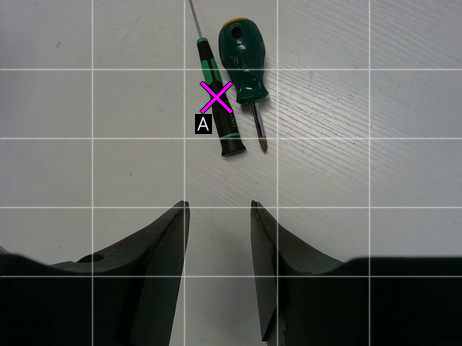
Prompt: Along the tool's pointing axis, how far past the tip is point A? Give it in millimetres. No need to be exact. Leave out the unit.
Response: 106

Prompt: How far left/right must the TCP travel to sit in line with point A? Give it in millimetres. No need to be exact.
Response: left by 6

